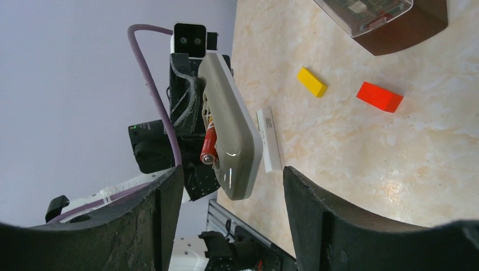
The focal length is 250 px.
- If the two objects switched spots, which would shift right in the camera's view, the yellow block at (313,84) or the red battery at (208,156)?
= the red battery
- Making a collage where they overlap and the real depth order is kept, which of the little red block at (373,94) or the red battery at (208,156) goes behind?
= the little red block
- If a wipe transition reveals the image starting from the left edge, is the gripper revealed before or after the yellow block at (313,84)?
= before
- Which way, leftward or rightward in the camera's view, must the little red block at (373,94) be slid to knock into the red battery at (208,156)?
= leftward
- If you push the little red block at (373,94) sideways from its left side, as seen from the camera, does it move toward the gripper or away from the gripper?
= away from the gripper
